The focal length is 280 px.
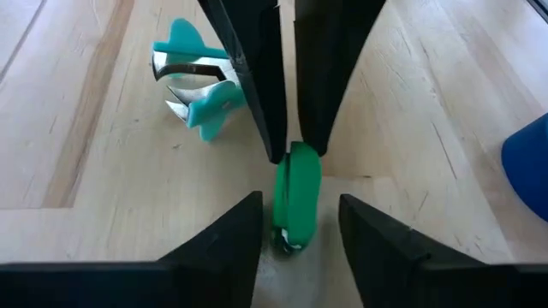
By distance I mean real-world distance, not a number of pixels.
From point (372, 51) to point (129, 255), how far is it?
0.170 meters

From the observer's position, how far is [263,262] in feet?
0.335

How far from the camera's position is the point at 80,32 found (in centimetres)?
14.5

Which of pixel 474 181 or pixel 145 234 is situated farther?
pixel 474 181

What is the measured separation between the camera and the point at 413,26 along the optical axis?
0.199 m

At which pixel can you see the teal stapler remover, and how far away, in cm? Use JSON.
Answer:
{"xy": [211, 103], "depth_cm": 10.9}

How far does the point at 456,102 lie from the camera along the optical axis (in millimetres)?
163

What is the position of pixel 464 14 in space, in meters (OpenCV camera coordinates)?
(0.150, -0.113, 0.218)

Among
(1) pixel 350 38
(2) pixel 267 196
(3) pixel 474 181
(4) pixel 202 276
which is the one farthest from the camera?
(3) pixel 474 181

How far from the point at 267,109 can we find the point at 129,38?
4.24 inches

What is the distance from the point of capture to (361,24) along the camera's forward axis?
87 mm

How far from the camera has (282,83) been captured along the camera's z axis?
0.090 metres

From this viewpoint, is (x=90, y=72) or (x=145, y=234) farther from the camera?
(x=90, y=72)

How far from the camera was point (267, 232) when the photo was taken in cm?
10.8

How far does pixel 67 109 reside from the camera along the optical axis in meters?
0.121

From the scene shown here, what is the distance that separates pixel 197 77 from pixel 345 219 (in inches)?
3.91

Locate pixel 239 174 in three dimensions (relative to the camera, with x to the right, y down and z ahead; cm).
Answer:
(-1.6, 0.8, 11.8)

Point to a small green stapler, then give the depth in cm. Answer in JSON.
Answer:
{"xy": [298, 192], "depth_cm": 9.6}
